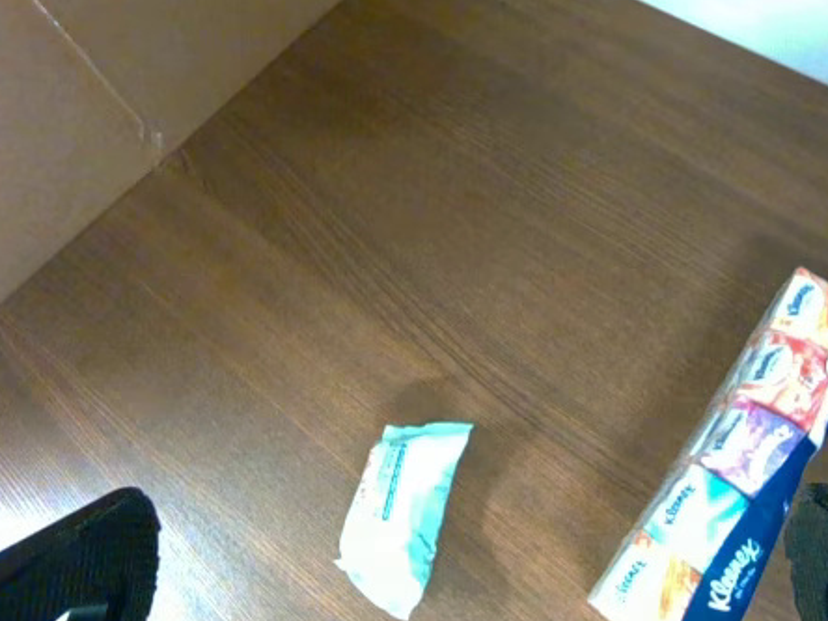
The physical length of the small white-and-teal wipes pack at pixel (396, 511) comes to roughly 11.2 centimetres.
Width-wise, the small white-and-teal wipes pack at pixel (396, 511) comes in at 5.9 centimetres.
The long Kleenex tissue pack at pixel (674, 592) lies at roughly 34.6 centimetres from the camera.
